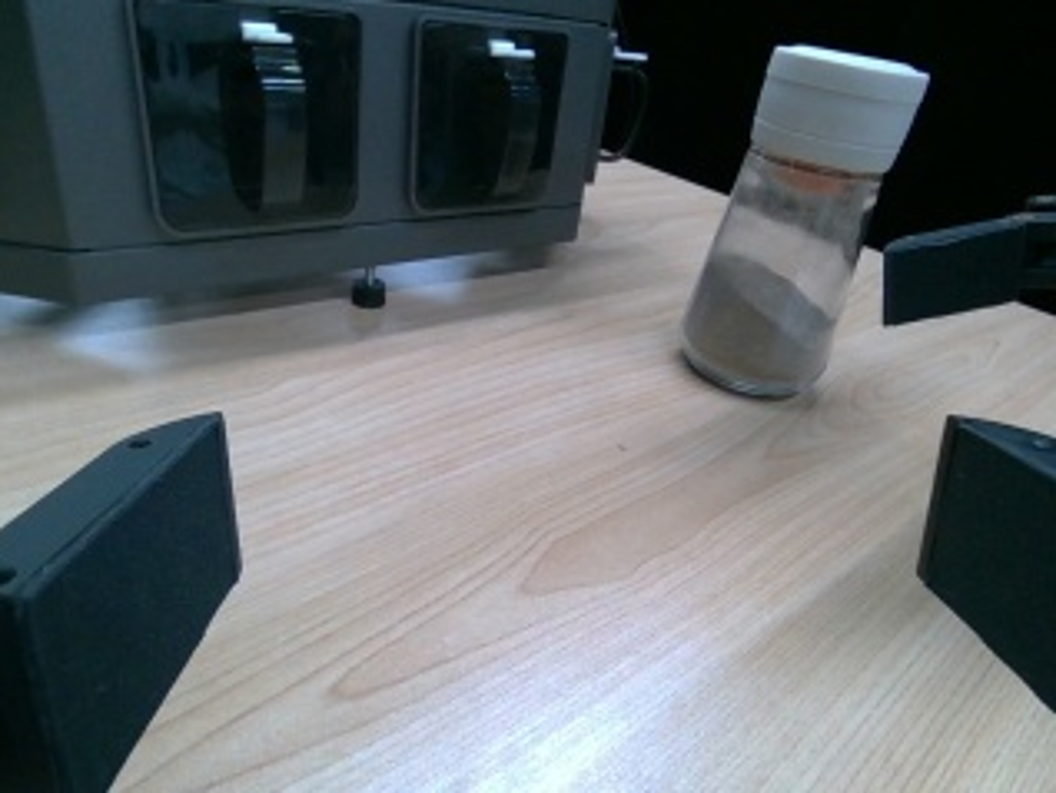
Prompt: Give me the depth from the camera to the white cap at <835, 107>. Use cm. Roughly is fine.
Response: 27 cm.

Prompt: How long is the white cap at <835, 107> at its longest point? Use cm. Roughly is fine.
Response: 6 cm.

